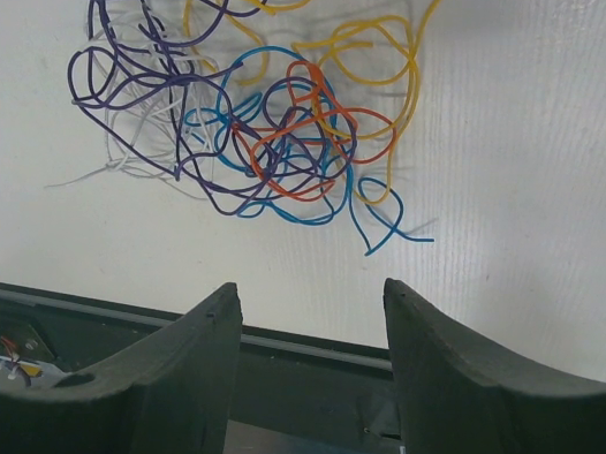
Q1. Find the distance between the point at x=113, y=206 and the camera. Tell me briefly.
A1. Looks like 0.354 m.

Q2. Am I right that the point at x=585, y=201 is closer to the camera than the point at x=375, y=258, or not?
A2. Yes

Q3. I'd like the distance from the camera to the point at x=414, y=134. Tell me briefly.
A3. 0.239 m.

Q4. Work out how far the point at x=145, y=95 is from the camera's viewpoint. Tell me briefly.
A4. The point at x=145, y=95 sits about 0.277 m away.

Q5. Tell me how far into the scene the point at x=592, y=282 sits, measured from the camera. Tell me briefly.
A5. Somewhere near 0.258 m.

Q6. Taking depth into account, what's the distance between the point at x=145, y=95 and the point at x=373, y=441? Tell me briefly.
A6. roughly 0.372 m

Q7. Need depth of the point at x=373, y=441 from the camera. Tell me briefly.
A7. It's about 0.435 m away.

